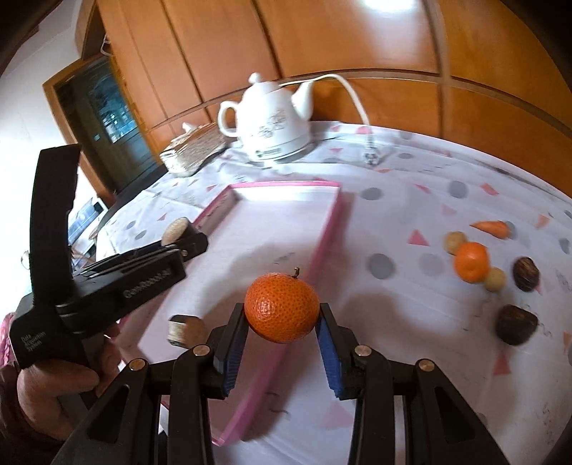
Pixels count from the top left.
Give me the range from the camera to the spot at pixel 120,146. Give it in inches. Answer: 116.7 inches
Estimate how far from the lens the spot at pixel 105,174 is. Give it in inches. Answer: 113.8 inches
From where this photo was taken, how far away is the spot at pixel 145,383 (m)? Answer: 0.055 metres
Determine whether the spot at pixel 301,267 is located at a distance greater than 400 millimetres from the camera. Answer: No
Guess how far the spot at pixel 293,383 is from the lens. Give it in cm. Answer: 14.8 centimetres
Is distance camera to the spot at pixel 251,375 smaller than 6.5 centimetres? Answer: No
